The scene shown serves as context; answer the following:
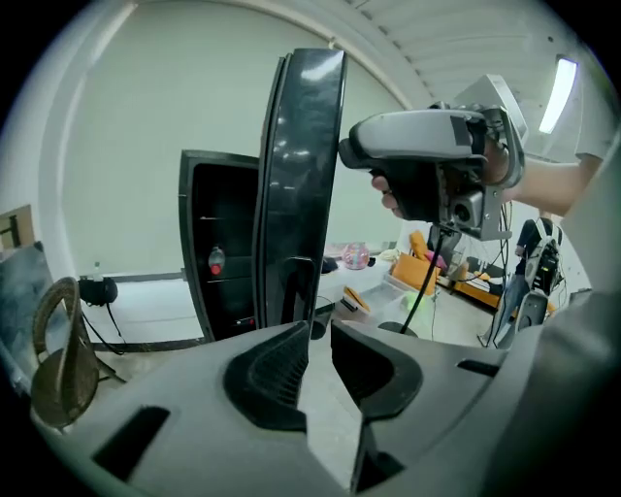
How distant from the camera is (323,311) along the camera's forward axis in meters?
1.16

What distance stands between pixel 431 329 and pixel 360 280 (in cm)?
92.3

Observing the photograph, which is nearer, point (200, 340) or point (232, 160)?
point (232, 160)

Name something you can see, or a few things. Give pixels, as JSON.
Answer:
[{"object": "door", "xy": [303, 166]}]

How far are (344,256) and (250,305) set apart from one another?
3.080ft

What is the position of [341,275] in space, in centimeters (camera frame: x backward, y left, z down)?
(-128.3, -23.5, 24.0)

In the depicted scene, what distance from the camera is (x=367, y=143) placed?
3.28 inches

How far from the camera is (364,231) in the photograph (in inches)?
63.90

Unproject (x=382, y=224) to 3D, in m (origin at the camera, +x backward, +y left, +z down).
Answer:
(-1.782, -0.879, -0.306)

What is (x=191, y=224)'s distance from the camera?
0.29 metres

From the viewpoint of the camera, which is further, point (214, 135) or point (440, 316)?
point (440, 316)

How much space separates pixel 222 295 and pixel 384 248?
7.236ft

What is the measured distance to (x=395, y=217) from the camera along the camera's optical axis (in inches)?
75.31

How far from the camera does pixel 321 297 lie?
1.17 metres

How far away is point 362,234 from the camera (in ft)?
5.31

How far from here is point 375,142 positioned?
8.1cm

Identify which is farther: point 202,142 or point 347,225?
point 347,225
